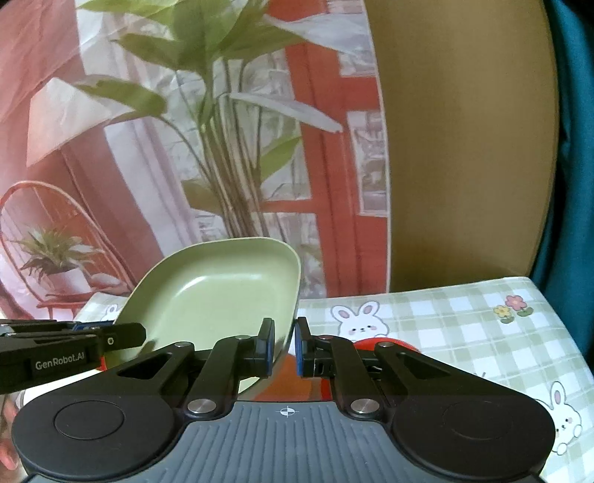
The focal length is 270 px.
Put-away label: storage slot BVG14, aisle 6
For this image, determine the depth of the table at x=464, y=327. No need to be exact.
Answer:
~33cm.
Which is more close to camera, the green plate at x=219, y=297 or the brown board at x=464, y=149?
Answer:
The green plate.
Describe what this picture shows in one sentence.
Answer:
A black and grey gripper is at a pale green plate over a table with a checked bunny-print cloth, in front of a printed backdrop, a brown board and a teal curtain.
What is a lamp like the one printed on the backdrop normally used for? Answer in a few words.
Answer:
Lighting a room
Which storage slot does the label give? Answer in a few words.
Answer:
Slot BVG14
Looking at this photo, what's the depth of the spot at pixel x=96, y=118? No need to be exact.
Answer:
~32cm.
I'd like to know which is nearer the camera: the spot at pixel x=366, y=277 or the spot at pixel x=180, y=278.
Answer:
The spot at pixel x=180, y=278.
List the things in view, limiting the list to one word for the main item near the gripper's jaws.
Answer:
Plate
